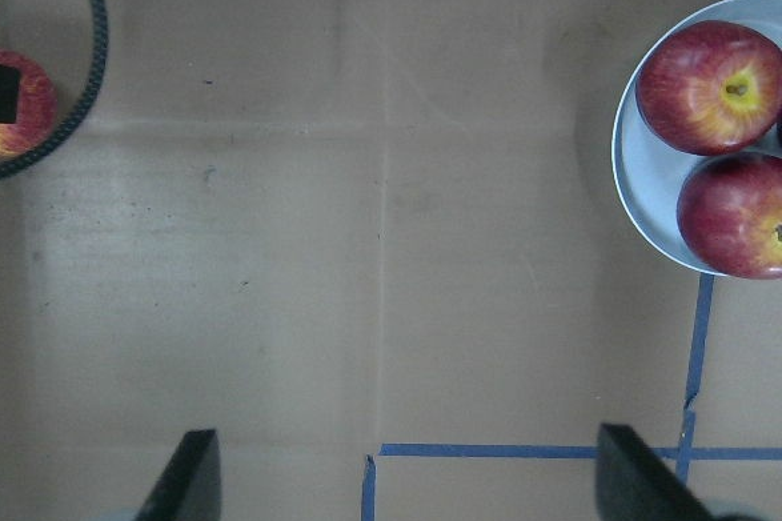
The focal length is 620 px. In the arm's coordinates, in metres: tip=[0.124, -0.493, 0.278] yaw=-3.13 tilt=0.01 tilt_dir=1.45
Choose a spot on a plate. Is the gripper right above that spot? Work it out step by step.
Plate: at (650, 171)
Spot straight below the gripper: (379, 257)
Offset right in the image ≈ 0.180 m
Offset up in the image ≈ 0.056 m
Image right, in the arm's axes = (cos(yaw), sin(yaw)) = (cos(-3.13), sin(-3.13)) = (-1.000, -0.012)
Image up, in the arm's axes = (-sin(yaw), cos(yaw)) = (0.012, -1.000)
Move = offset right × image right + offset up × image up = 0.180 × (-1.000, -0.012) + 0.056 × (0.012, -1.000) = (-0.179, -0.058) m
Target = tip + move = (0.124, -0.493) + (-0.179, -0.058) = (-0.055, -0.551) m
Distance to move = √((-0.179)² + (-0.058)²) = 0.188 m
Lined up (within 0.02 m)? 0.188 ≥ 0.02, so no
